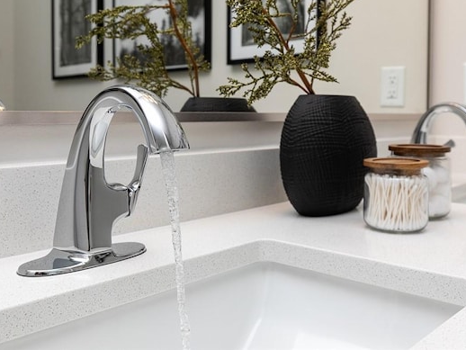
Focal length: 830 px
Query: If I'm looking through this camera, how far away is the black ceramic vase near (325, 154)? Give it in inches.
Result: 50.7 in
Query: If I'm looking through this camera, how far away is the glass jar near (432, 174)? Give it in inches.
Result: 51.7 in
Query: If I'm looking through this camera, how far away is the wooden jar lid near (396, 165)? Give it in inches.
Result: 47.2 in
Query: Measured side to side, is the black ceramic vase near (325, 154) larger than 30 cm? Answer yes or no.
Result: no
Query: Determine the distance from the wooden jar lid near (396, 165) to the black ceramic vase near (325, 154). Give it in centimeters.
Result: 12.8 cm
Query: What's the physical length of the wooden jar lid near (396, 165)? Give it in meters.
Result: 0.094 m
